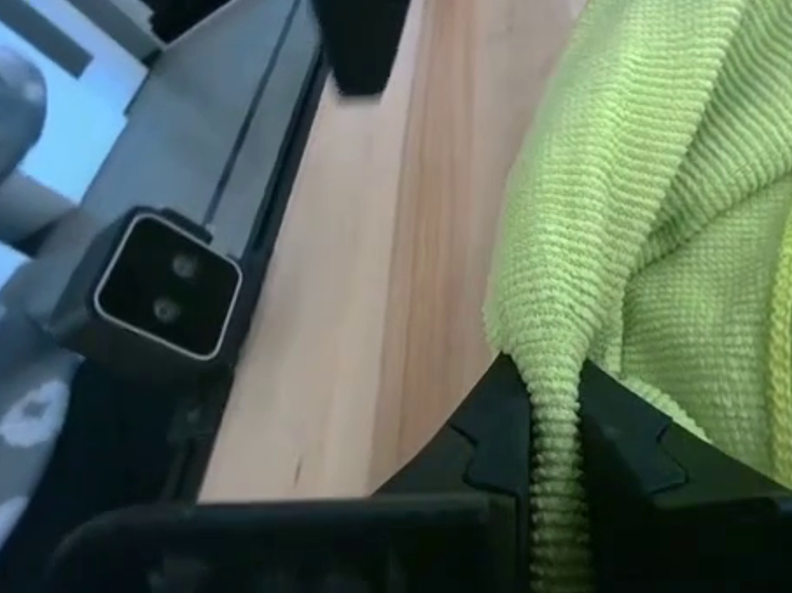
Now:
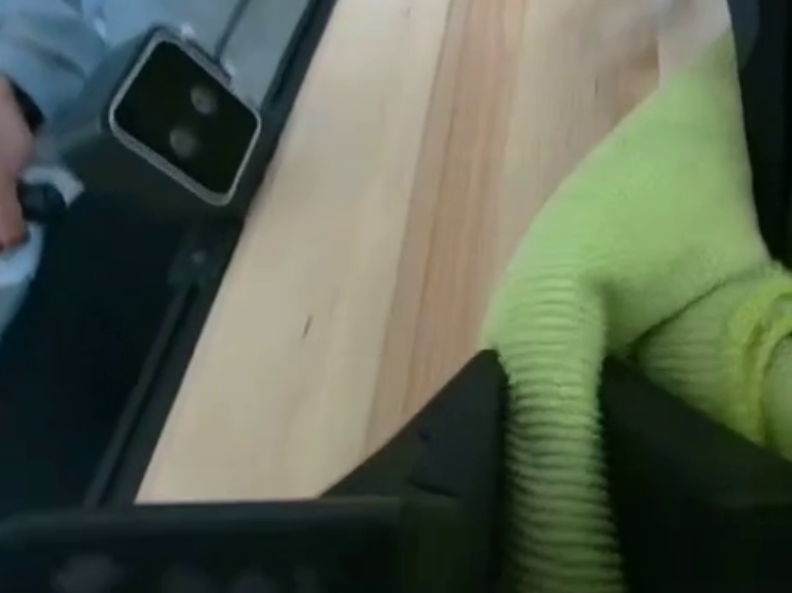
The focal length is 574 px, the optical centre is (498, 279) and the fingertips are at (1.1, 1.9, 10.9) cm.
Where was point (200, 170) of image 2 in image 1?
[186, 332]
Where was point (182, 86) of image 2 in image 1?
[164, 257]
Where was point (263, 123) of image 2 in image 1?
[244, 274]
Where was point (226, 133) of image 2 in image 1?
[208, 293]
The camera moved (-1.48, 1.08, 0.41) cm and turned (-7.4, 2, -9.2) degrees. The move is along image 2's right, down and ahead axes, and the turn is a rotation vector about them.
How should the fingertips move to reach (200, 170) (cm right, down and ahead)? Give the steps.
Match in image 1: (186, 332)
Lens distortion: small
With the camera's turn undone = (186, 332) rotated by (7.4, -2, 9.2) degrees = (160, 205)
Shift in x = 160 - 200 = -40 px
Pixels from centre = 160 - 498 = -338 px
Depth = (focal length * move right - pixels from centre * move ahead) / shift = (574 * (-1.48) - (-338) * 0.41) / (-40) = (-849.52 - (-138.58)) / (-40) = -710.94 / (-40) = 17.8 cm
Right of the camera = (x - centre x) * depth / focal length = (200 - 498) * 17.8 / 574 = -9.2 cm
Down from the camera = (y - centre y) * depth / focal length = (170 - 279) * 17.8 / 574 = -3.4 cm
Offset = (right, down, depth) - fingertips = (-9.2, -3.4, 17.8) - (1.1, 1.9, 10.9) = (-10.3, -5.3, 6.9) cm
Would closing now pinch that exact spot? no
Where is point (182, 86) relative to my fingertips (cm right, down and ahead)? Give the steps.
Match in image 1: (164, 257)
Lens distortion: small
With the camera's turn undone = (164, 257) rotated by (7.4, -2, 9.2) degrees = (144, 124)
Shift in x = 144 - 182 = -38 px
Pixels from centre = 144 - 498 = -354 px
Depth = (focal length * move right - pixels from centre * move ahead) / shift = (574 * (-1.48) - (-354) * 0.41) / (-38) = (-849.52 - (-145.14)) / (-38) = -704.38 / (-38) = 18.5 cm
Right of the camera = (x - centre x) * depth / focal length = (182 - 498) * 18.5 / 574 = -10.2 cm
Down from the camera = (y - centre y) * depth / focal length = (86 - 279) * 18.5 / 574 = -6.2 cm
Offset = (right, down, depth) - fingertips = (-10.2, -6.2, 18.5) - (1.1, 1.9, 10.9) = (-11.3, -8.1, 7.6) cm
Would closing now pinch that exact spot? no
